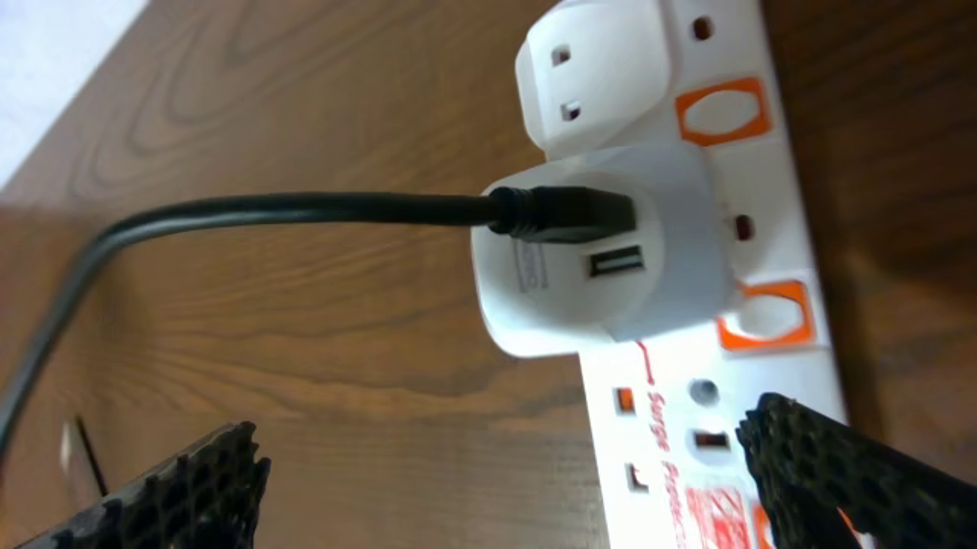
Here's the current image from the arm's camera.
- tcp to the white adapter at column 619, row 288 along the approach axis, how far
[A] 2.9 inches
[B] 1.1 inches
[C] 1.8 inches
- B
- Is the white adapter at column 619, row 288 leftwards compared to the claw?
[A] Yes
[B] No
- B
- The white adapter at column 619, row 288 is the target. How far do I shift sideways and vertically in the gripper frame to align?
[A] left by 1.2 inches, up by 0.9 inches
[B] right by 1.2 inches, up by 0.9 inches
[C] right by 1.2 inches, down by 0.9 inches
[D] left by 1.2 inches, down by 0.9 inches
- B
